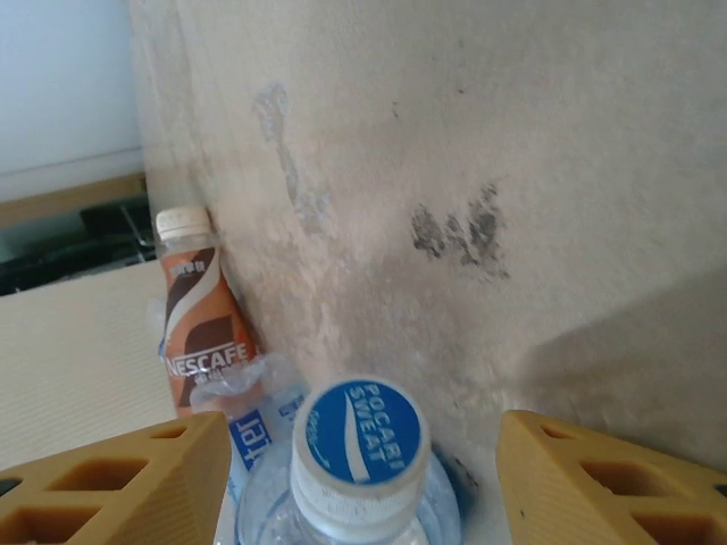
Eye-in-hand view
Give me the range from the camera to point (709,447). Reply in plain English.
In camera coordinates, point (709,447) has a depth of 66 millimeters.
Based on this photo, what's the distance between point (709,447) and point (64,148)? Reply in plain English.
The distance of point (709,447) from point (64,148) is about 681 millimeters.
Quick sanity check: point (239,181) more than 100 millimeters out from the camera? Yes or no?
Yes
